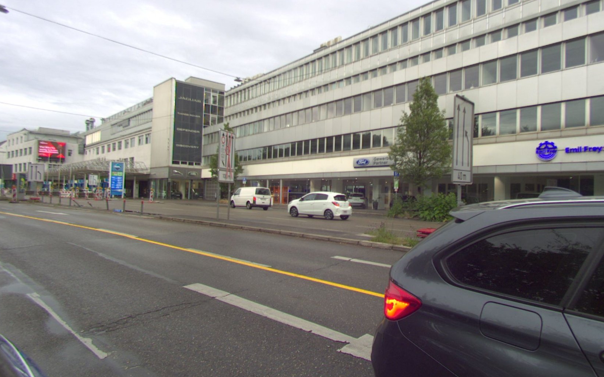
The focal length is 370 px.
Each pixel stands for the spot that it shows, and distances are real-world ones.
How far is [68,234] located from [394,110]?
83.4ft

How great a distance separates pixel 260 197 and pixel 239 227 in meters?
17.9

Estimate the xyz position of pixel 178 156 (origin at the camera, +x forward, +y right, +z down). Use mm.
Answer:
(60183, -20017, -5027)

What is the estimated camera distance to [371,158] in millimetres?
32279

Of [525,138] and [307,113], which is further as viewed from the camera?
[307,113]

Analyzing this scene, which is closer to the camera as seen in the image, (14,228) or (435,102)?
(14,228)

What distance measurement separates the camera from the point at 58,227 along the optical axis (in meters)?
14.1

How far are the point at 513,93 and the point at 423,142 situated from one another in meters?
6.26

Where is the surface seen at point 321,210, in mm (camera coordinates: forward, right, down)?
(19576, 1040, 1162)

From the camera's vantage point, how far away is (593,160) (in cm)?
1972

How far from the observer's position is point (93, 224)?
1537 centimetres

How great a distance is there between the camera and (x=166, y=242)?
398 inches

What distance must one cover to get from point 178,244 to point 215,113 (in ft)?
189

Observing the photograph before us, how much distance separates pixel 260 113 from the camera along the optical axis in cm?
4778

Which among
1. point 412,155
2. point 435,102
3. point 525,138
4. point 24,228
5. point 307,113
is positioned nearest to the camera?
point 24,228

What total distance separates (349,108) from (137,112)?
49.1m

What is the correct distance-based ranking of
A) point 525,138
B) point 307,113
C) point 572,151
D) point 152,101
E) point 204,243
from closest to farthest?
point 204,243, point 572,151, point 525,138, point 307,113, point 152,101

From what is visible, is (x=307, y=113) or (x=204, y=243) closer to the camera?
(x=204, y=243)

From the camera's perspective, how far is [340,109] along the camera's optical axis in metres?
39.9

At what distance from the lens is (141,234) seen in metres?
11.8

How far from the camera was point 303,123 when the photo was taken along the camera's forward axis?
134 ft

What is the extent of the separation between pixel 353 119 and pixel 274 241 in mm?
26084

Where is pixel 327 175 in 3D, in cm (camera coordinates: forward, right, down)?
(3745, 259, -124)
